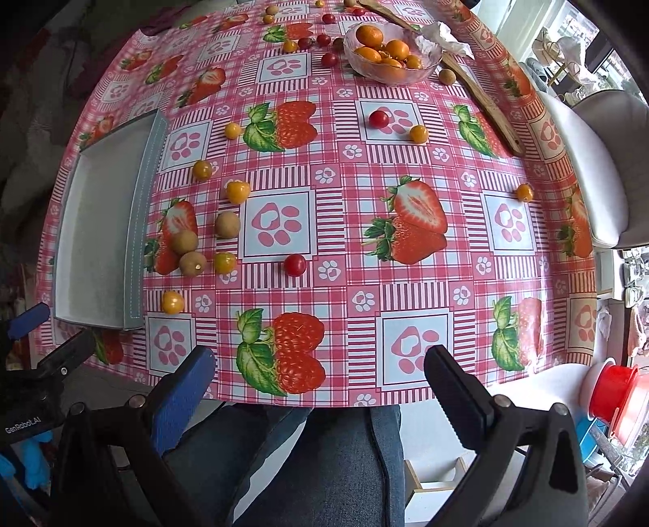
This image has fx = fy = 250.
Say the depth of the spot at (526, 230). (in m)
0.207 m
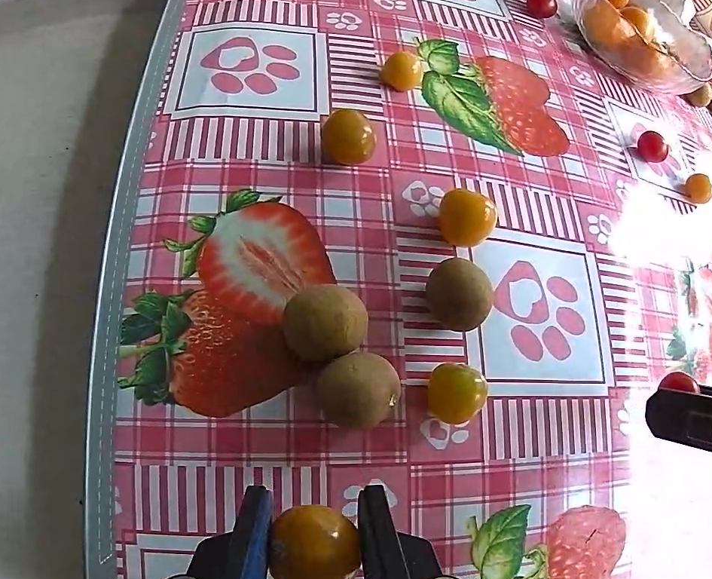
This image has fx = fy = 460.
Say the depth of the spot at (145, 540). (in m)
0.127 m
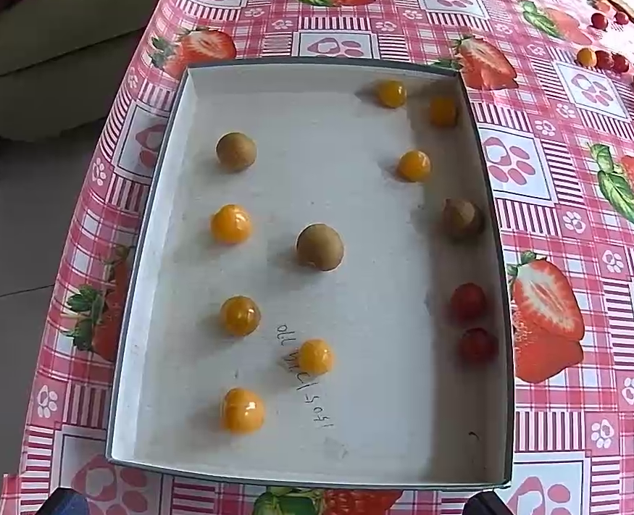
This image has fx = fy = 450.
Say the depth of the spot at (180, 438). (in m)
0.224 m
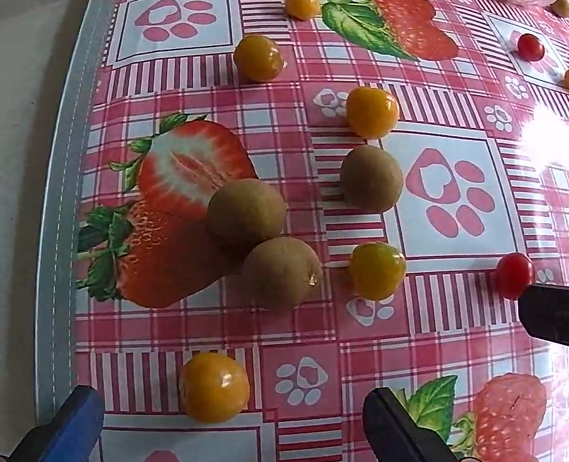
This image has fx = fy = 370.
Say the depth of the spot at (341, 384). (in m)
0.128 m
